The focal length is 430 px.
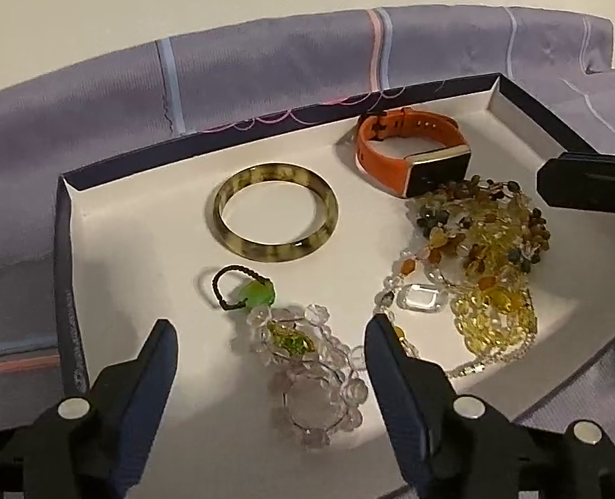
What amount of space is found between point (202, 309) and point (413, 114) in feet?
0.567

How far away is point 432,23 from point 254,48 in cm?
16.3

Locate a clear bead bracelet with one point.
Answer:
[316, 381]

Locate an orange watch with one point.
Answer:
(409, 151)

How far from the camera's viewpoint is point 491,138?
268 mm

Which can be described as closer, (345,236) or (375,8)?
(345,236)

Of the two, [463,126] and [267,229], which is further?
[463,126]

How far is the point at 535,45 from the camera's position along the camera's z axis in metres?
0.381

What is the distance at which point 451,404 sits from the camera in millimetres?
81

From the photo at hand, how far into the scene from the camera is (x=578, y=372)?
0.439ft

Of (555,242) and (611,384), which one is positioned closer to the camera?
(611,384)

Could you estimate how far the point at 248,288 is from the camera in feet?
0.579

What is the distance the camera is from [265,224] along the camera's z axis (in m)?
0.209

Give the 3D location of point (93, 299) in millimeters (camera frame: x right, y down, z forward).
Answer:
(-97, 24, 176)

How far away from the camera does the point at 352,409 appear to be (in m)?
0.151

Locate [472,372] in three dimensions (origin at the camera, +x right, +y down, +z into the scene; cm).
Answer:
(6.9, 5.2, 16.3)

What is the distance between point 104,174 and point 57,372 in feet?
0.342

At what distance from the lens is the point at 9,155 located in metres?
0.238

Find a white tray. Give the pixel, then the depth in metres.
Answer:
(67,298), 0.152 metres

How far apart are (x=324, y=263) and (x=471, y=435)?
130mm

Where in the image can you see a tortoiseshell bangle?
(276,213)
